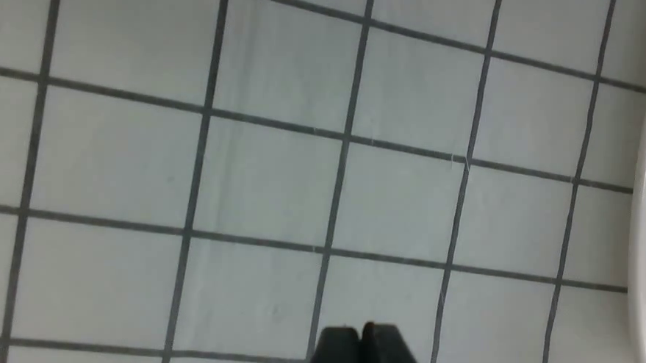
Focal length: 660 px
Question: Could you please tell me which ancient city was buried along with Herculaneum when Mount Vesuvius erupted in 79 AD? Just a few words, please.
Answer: Pompeii

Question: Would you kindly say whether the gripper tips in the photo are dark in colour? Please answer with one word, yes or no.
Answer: Yes

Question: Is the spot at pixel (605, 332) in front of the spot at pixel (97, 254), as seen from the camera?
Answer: no

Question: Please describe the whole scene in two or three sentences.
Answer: The photo looks down on a white surface crossed by dark lines that form a slightly tilted grid of squares. A pale, curved edge of something shows at the right side of the frame, and the tips of a gripper are visible at the bottom.

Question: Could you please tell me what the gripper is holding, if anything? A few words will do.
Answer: Nothing that can be seen

